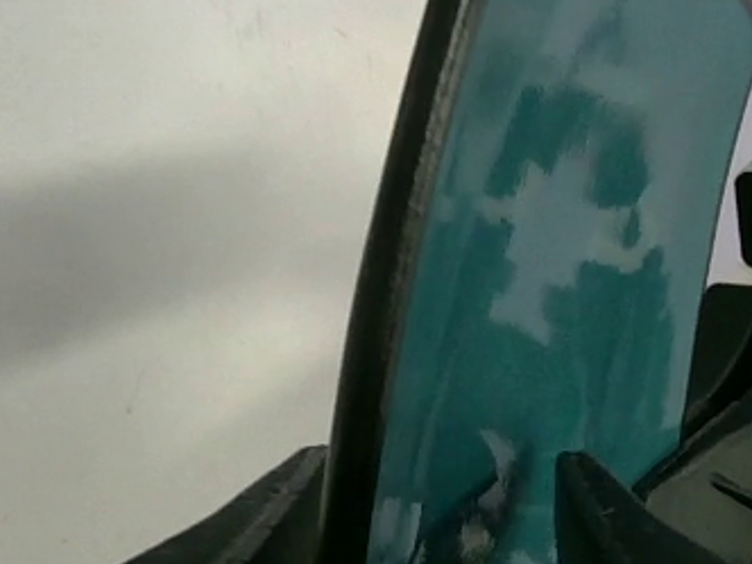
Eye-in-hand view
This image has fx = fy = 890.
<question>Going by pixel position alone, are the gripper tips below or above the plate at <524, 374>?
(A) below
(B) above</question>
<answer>A</answer>
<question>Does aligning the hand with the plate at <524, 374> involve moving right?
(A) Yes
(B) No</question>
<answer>A</answer>
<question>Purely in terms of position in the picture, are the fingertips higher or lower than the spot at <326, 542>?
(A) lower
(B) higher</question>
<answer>B</answer>
